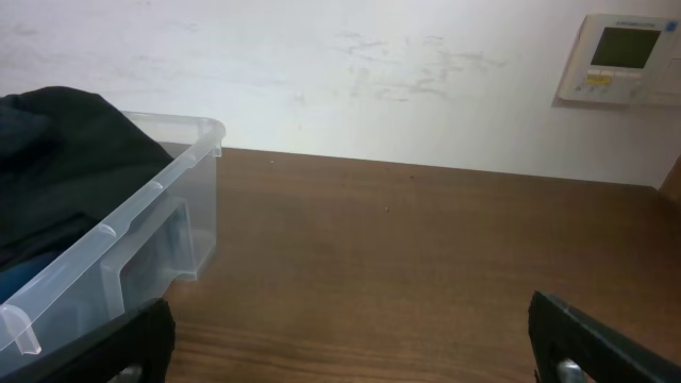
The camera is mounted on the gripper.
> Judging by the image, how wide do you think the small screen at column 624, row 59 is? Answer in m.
0.055 m
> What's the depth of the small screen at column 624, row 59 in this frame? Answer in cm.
51.7 cm
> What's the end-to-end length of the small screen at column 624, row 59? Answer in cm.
7.9 cm
